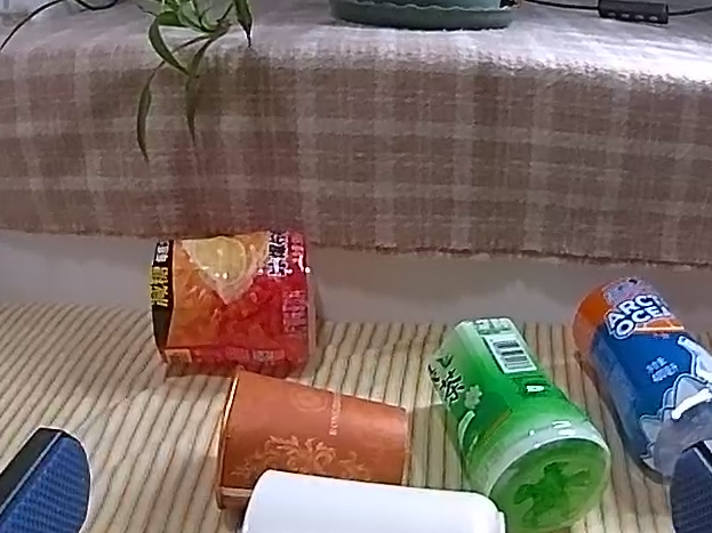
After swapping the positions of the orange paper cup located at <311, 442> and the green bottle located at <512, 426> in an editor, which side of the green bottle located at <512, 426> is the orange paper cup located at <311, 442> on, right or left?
Right.
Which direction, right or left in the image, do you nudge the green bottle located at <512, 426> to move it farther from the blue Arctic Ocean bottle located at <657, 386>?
Left.
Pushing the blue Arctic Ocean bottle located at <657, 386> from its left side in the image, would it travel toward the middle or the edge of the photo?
The edge.
